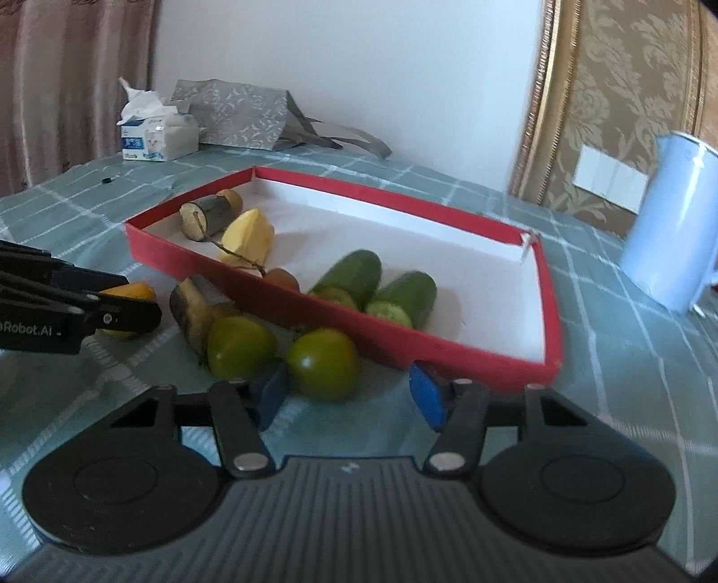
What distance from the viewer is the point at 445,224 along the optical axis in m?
0.318

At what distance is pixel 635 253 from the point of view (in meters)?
0.342

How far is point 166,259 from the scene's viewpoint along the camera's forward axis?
216 millimetres

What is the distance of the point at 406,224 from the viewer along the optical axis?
1.082 ft

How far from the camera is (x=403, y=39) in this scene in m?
0.621

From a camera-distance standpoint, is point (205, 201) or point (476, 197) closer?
point (205, 201)

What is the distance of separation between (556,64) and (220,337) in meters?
0.713

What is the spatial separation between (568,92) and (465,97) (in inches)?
9.58

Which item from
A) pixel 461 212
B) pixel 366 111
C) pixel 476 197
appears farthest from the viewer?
pixel 366 111

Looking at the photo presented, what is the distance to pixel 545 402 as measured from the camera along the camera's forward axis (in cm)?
7.5

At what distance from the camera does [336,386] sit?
0.475 feet

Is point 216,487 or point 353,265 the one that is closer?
point 216,487

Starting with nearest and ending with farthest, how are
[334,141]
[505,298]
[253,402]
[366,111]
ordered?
[253,402] < [505,298] < [334,141] < [366,111]

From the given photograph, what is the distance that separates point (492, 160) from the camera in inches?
26.89

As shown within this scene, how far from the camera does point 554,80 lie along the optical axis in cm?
46.8

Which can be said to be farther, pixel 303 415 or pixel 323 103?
pixel 323 103

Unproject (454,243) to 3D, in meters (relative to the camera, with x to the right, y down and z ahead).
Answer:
(0.102, -0.042, 0.317)

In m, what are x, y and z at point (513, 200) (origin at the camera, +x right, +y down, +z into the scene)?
(0.295, -0.155, 0.542)

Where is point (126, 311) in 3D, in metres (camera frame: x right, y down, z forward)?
(-0.116, 0.013, 0.146)

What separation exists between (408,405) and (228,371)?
0.091m

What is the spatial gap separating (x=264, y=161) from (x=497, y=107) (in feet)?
1.711

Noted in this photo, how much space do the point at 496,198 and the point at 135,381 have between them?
56.2cm

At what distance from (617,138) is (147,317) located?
31.02 inches
